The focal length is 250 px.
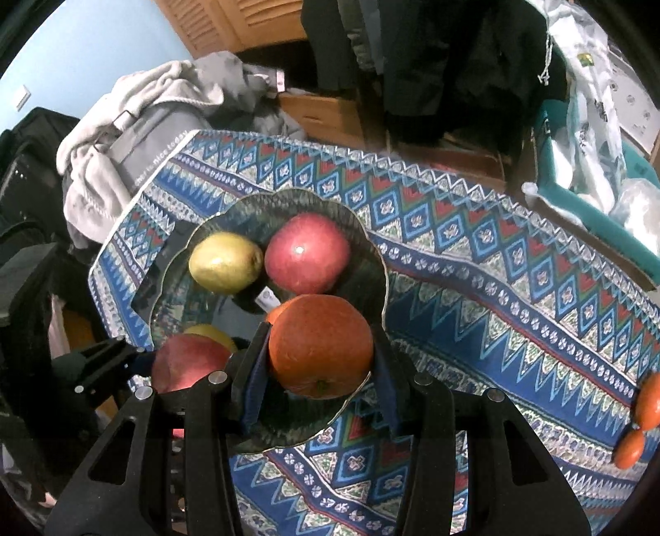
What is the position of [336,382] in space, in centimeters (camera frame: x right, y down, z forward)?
(0.7, 4.6, 9.3)

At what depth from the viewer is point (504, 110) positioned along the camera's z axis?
0.302 metres

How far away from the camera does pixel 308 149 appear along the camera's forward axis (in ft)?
0.983

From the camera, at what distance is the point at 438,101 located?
33.9cm

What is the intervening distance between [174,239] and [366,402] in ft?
1.091

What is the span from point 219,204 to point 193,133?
0.832 ft

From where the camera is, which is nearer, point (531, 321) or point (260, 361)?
point (260, 361)

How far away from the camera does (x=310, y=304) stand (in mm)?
106

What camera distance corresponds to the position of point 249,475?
0.545ft

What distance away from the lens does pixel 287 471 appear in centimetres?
16.4

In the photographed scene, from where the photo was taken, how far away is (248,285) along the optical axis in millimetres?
244

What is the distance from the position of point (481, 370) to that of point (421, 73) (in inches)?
16.11

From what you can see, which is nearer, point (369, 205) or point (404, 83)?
point (369, 205)

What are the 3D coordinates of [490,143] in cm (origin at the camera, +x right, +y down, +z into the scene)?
(44.1, -31.8, 49.0)

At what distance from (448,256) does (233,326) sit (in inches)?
8.65

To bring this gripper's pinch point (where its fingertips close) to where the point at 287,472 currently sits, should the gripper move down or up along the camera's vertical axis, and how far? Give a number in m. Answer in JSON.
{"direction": "down", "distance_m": 0.138}

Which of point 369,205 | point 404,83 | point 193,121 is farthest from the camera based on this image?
point 193,121

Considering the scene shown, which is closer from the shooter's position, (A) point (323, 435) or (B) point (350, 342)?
(B) point (350, 342)

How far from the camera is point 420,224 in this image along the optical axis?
0.228 metres

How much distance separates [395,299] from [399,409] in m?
0.144

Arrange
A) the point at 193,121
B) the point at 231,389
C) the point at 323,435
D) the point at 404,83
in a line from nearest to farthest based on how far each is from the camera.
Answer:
the point at 231,389 → the point at 323,435 → the point at 404,83 → the point at 193,121

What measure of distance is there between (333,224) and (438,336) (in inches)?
4.65

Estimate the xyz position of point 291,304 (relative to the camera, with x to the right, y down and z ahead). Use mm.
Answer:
(-12, 17, 111)

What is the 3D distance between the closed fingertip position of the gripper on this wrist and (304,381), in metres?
0.038

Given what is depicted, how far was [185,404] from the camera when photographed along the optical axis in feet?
0.221

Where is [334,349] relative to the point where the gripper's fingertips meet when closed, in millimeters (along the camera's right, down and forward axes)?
(5, -6, -37)

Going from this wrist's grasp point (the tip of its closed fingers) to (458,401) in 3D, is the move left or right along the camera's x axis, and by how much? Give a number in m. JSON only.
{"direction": "right", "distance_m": 0.046}
